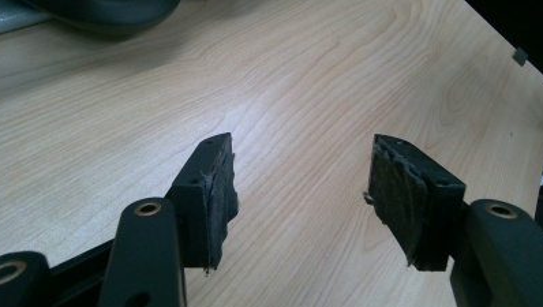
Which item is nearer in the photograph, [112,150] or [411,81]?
[112,150]

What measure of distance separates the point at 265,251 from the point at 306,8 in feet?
0.78

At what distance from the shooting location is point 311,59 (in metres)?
0.26

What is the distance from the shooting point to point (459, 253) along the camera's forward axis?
0.07 meters

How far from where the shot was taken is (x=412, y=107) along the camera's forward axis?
290 mm

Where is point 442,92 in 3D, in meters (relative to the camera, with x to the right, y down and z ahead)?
(0.189, -0.068, 0.325)

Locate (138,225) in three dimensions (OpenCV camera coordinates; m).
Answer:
(-0.029, 0.016, 0.065)

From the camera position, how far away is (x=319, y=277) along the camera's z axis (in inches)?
6.97

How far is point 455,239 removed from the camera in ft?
0.23

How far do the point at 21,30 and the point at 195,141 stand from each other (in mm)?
119

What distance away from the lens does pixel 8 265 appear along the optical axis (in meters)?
0.06

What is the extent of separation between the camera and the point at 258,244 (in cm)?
17.2

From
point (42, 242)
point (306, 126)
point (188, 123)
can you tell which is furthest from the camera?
point (306, 126)

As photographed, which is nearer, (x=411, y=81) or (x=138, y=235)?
(x=138, y=235)

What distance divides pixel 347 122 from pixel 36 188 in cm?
20.8

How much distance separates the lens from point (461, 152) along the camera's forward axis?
0.948 feet

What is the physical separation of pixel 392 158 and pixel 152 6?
0.16 m

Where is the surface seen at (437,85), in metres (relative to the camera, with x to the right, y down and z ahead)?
(0.184, -0.076, 0.326)

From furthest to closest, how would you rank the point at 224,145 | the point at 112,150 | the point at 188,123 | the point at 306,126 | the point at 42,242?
the point at 306,126 > the point at 188,123 > the point at 112,150 > the point at 42,242 > the point at 224,145

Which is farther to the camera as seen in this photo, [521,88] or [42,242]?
[521,88]

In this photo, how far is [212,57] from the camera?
21.9cm

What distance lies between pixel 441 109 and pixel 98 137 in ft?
1.02

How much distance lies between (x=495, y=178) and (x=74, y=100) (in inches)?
14.27
